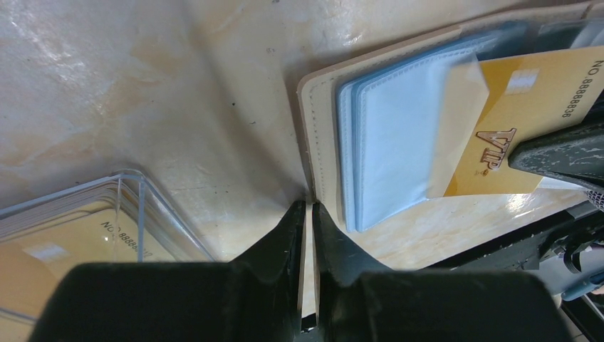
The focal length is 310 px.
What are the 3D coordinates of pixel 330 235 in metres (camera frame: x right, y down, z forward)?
(0.008, 0.021, 0.099)

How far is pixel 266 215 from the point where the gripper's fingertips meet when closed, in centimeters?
1.9

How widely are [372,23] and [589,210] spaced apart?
14.62 inches

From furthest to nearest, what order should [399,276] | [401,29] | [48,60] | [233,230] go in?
[233,230]
[401,29]
[48,60]
[399,276]

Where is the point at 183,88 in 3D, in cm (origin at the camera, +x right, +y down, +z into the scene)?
(-3.6, -2.4, 8.9)

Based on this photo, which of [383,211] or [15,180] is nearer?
[15,180]

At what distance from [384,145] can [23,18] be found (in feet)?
0.358

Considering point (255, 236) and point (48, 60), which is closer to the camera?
point (48, 60)

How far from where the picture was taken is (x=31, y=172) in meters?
0.092

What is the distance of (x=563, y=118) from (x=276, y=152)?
4.58 inches

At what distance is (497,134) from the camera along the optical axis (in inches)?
5.14

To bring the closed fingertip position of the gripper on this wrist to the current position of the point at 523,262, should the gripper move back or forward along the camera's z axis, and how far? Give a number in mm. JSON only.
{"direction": "forward", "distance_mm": 216}

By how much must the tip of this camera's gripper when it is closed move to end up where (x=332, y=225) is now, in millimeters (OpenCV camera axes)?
(9, 0, -39)

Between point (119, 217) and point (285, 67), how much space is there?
0.075m

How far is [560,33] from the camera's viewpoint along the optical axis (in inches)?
4.19

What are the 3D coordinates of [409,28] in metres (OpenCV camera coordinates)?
(0.033, -0.045, 0.098)

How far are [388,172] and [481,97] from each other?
1.79 inches

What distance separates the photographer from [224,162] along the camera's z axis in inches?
4.50

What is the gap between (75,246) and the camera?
106 mm

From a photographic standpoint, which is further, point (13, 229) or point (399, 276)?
point (13, 229)

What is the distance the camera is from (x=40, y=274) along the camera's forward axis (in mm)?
112

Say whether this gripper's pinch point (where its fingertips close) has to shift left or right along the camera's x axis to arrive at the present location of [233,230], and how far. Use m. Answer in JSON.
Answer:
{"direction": "left", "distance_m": 0.035}

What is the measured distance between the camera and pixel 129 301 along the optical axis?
0.101ft

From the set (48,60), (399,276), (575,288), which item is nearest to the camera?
(399,276)

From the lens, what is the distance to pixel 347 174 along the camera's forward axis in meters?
0.129

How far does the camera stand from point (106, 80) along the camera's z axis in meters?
0.080

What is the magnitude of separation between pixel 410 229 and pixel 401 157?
99 mm
